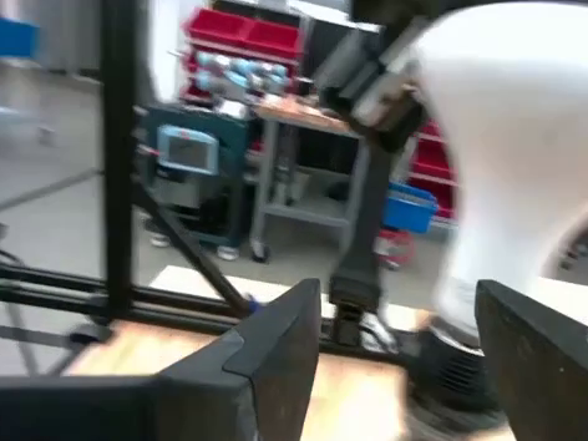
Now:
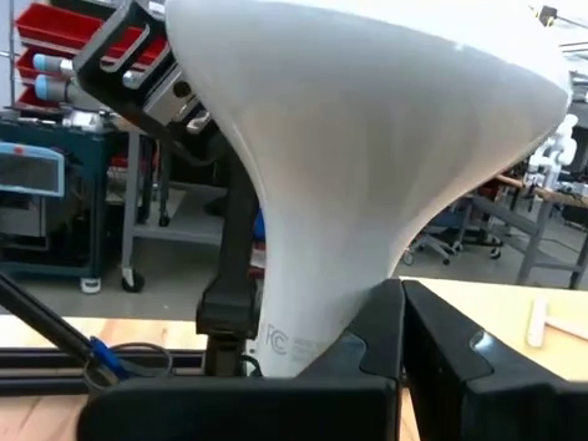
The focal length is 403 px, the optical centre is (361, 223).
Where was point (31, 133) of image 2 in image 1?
[193, 120]
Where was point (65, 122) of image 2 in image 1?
[218, 110]
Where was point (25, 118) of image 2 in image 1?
[190, 107]
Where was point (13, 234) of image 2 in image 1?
[174, 205]
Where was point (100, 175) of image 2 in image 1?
[241, 157]
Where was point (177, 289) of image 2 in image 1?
[296, 264]
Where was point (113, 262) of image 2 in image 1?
[245, 235]
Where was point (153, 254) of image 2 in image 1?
[279, 231]
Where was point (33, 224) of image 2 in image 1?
[189, 197]
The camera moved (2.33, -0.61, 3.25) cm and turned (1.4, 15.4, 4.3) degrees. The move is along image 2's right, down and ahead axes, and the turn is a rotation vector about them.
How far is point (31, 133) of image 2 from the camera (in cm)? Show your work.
In image 1: (193, 120)
Lens distortion: small
With the camera's turn undone = (193, 120) rotated by (-1.4, -15.4, -4.3) degrees = (39, 133)
Shift in x = 39 − 31 = 8 px, too small to triangulate
Estimated depth ≈ 182.3 cm
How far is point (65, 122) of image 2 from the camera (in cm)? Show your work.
In image 1: (218, 110)
Lens distortion: small
With the camera's turn undone = (218, 110) rotated by (-1.4, -15.4, -4.3) degrees = (72, 121)
Shift in x = 72 − 65 = 7 px, too small to triangulate
Estimated depth ≈ 189.8 cm
